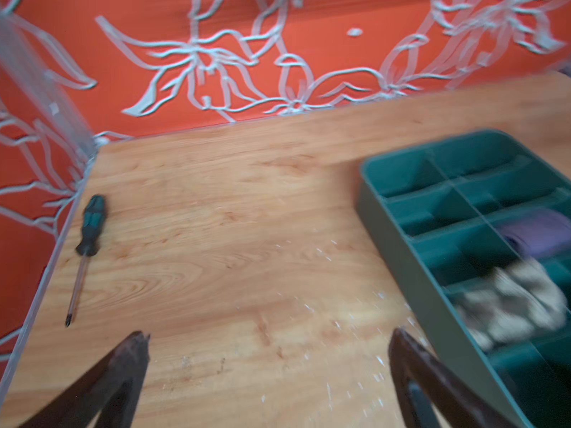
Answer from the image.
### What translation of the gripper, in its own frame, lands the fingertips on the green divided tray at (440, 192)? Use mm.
right 257, down 50 and forward 252

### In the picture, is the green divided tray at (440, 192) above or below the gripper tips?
above

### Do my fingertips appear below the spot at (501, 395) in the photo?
no

